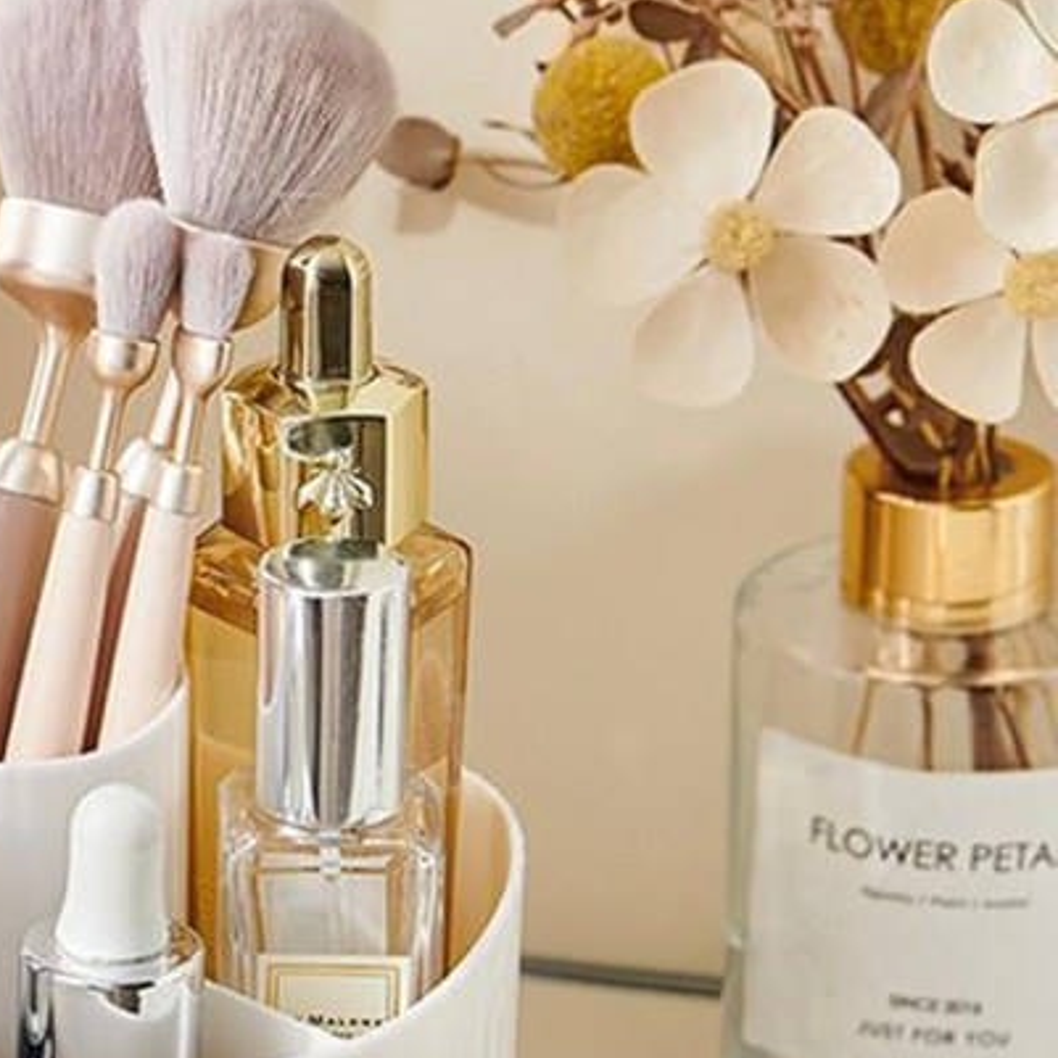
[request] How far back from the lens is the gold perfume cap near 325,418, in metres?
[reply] 0.827
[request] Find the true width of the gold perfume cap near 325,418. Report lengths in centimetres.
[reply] 3.0
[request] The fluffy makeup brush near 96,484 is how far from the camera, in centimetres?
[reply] 81.0
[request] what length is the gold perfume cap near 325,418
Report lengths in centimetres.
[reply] 4.4
